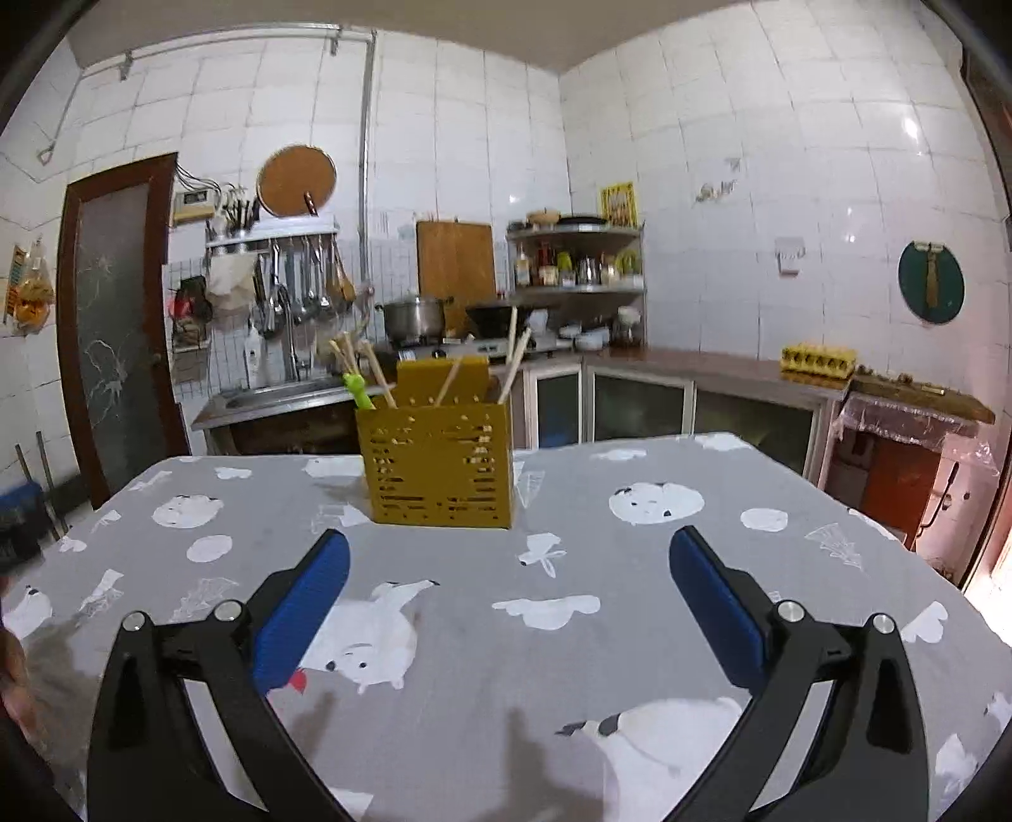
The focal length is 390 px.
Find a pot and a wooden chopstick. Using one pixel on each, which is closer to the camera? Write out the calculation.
Pot: pixel (412, 318), depth ~ 142.1 cm
Wooden chopstick: pixel (458, 361), depth ~ 42.7 cm
Compare the depths: 42.7 < 142.1
Closer: wooden chopstick
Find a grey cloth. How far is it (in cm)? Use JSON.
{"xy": [462, 743], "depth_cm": 15.6}
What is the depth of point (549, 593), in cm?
28.5
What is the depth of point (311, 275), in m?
1.446
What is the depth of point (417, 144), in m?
1.608
